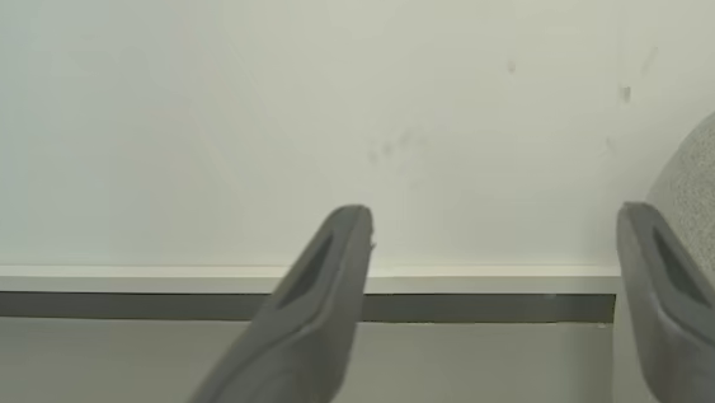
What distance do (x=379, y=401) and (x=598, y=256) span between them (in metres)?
0.229

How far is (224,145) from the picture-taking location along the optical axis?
0.549m

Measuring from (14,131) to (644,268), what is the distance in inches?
23.58

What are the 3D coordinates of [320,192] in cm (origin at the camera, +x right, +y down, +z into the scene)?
(-2.9, -0.8, 55.2)

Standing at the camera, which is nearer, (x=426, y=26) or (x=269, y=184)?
(x=426, y=26)

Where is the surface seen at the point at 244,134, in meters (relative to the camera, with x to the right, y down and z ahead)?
(-0.087, -0.054, 0.537)

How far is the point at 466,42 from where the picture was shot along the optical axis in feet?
1.466

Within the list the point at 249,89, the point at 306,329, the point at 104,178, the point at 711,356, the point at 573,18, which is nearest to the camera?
the point at 711,356

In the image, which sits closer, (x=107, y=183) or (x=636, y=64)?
(x=636, y=64)

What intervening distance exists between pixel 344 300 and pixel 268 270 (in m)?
0.517

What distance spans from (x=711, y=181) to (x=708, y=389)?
21.5 cm

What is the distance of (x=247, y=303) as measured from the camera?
642mm

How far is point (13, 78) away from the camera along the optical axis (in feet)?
1.836

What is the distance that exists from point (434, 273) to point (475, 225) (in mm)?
62

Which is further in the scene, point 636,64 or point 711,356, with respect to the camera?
point 636,64

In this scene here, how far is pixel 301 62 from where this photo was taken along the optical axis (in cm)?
48.9

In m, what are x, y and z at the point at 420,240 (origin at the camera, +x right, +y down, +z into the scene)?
(0.056, 0.035, 0.557)

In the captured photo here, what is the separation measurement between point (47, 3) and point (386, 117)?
0.256 meters

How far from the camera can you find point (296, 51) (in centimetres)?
48.5

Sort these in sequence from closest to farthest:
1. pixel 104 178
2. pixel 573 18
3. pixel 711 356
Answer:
pixel 711 356 < pixel 573 18 < pixel 104 178

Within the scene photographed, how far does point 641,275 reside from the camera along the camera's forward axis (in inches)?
3.50

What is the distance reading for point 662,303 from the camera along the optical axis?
81mm

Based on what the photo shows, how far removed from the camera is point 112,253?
64.6 cm
